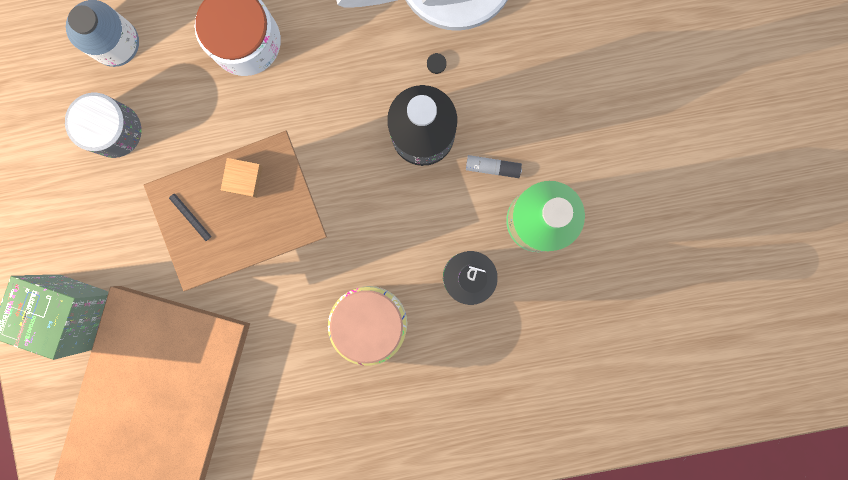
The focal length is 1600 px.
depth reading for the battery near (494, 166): 1.89 m
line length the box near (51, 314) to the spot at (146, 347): 0.18 m
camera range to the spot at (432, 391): 1.91 m
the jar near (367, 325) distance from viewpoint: 1.79 m
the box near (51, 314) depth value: 1.68 m
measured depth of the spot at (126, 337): 1.84 m
